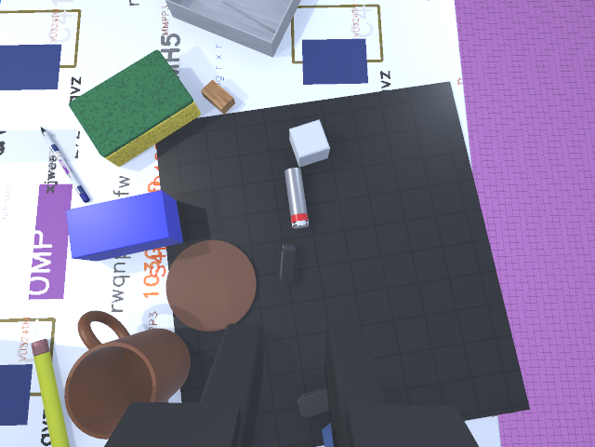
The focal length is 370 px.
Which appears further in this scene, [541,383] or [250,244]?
[541,383]

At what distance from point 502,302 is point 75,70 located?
0.56 meters

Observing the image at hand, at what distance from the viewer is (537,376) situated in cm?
126.3

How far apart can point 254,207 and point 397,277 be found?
6.95 inches

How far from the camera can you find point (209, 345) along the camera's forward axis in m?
0.39

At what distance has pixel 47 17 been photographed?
45.2 cm

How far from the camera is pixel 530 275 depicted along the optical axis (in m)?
1.32

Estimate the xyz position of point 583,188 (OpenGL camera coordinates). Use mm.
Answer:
(1076, 131, -1374)

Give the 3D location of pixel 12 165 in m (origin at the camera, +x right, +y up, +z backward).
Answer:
(-0.328, 0.067, -0.421)

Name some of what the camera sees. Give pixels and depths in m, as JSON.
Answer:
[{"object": "sponge", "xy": [135, 109], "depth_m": 0.392}, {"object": "plug", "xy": [313, 402], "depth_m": 0.370}, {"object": "mug", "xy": [122, 373], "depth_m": 0.376}, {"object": "block", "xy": [309, 142], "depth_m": 0.388}, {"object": "coaster", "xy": [211, 285], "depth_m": 0.393}, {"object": "battery", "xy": [296, 197], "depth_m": 0.394}]

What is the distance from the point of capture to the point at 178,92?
395mm

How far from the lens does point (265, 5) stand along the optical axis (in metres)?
0.45

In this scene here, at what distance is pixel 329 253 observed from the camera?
40.3 cm

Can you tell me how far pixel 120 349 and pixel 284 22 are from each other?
40.4 cm

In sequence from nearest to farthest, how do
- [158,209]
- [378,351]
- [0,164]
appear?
[158,209] → [378,351] → [0,164]

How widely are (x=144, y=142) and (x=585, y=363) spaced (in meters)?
1.57

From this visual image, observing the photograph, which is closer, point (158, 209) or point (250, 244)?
point (158, 209)

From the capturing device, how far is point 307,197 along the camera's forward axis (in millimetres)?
413
